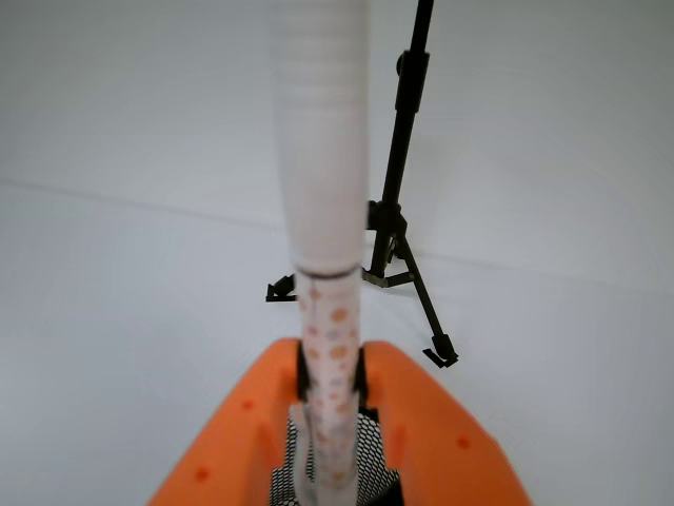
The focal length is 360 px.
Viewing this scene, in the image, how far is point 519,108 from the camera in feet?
1.212

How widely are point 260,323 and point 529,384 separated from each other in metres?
0.237

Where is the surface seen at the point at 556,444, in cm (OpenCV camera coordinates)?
(14.9, 13.3, 25.8)

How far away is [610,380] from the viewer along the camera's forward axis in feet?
1.027

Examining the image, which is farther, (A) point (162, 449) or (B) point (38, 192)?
(B) point (38, 192)

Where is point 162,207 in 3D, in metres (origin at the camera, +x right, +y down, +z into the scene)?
(-0.244, -0.069, 0.472)

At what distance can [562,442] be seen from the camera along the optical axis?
0.259 metres

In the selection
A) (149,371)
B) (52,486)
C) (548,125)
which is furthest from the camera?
(548,125)

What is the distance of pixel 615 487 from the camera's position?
23.4cm

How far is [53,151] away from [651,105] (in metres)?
0.688

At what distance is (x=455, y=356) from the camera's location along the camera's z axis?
30.8 cm

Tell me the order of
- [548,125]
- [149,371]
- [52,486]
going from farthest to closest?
[548,125] > [149,371] > [52,486]

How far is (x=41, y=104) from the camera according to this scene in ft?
1.419

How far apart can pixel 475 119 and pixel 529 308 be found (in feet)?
0.684

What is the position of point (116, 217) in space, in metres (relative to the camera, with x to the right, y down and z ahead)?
(-0.290, -0.052, 0.450)

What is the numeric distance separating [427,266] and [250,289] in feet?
0.683

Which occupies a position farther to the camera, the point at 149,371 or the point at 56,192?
the point at 56,192

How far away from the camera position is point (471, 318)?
1.187 ft

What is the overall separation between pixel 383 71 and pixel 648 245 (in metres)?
0.357

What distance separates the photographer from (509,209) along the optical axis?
0.412m

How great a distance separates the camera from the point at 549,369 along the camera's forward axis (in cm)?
31.6

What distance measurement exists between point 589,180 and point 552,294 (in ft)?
0.427

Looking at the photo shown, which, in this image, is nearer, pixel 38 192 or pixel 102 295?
pixel 102 295
